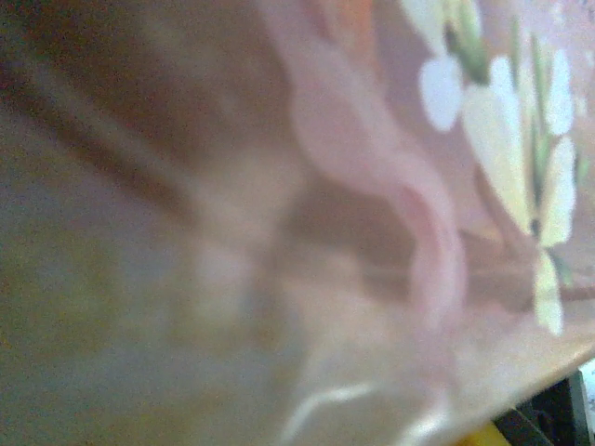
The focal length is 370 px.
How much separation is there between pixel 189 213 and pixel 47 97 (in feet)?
0.129

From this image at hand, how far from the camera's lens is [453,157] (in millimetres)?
168

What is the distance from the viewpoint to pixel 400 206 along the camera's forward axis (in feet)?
0.458

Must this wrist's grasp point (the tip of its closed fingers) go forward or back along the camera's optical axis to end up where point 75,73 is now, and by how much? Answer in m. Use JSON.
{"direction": "back", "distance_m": 0.017}

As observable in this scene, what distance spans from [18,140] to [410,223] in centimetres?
12.1

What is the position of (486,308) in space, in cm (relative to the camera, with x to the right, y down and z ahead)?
(7.7, 3.6, 15.2)

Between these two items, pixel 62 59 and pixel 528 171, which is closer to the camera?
pixel 62 59

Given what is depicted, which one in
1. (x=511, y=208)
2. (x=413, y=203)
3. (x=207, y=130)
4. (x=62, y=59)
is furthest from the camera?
(x=511, y=208)

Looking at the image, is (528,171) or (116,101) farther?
(528,171)

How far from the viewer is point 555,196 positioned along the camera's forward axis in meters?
0.231

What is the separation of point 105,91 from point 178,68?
1.9cm

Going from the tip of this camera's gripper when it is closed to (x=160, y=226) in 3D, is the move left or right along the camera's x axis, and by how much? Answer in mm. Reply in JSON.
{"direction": "left", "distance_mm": 37}

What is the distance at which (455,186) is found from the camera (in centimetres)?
16.5

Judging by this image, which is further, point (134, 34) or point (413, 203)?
point (413, 203)

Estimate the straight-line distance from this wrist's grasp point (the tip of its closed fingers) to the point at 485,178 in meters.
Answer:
0.140

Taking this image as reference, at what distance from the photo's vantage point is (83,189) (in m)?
0.079

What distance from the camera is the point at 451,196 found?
0.162m

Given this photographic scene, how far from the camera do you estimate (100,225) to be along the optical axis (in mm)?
81

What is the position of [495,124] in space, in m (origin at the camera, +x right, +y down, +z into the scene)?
(0.103, -0.053, 0.193)

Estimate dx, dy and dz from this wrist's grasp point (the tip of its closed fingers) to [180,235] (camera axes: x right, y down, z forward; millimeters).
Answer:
(-33, -32, 2)

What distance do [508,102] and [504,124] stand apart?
1.4 centimetres

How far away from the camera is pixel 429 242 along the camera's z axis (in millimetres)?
145

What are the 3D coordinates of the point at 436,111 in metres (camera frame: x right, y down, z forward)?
(0.061, -0.050, 0.164)

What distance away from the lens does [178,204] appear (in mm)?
94

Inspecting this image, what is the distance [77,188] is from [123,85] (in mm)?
25

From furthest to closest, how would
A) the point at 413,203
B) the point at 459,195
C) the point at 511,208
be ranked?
the point at 511,208 > the point at 459,195 > the point at 413,203
